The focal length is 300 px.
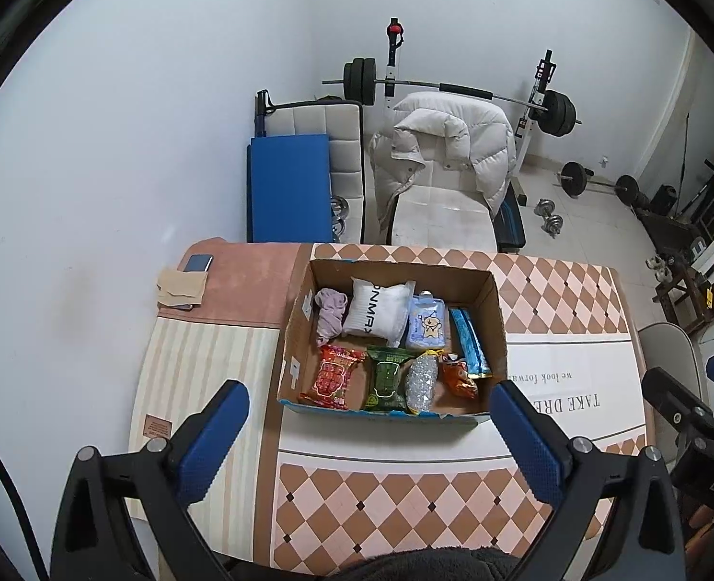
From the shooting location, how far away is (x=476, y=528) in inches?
13.46

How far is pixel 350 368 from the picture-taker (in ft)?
1.570

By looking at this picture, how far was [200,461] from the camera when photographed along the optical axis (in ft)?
0.236

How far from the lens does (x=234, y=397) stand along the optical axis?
10.2cm

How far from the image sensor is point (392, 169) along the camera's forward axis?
45.12 inches

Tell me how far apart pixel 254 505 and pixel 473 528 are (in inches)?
14.76

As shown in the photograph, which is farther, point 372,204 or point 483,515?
point 372,204

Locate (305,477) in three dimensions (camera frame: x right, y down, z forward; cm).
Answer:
(-8.9, 31.0, 41.1)

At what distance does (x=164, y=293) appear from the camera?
22.83 inches

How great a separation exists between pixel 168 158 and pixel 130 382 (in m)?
0.518

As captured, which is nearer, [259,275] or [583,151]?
[259,275]

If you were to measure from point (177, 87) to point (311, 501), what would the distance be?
920 millimetres

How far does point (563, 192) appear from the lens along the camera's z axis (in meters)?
1.873

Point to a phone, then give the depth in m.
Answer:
(198, 263), 0.651 m

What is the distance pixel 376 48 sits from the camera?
144.3 centimetres

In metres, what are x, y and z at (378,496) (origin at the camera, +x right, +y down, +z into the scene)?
(0.031, 0.334, 0.391)

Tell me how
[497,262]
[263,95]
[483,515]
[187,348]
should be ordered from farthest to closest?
[263,95] → [497,262] → [187,348] → [483,515]

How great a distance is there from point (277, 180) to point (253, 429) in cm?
81.4
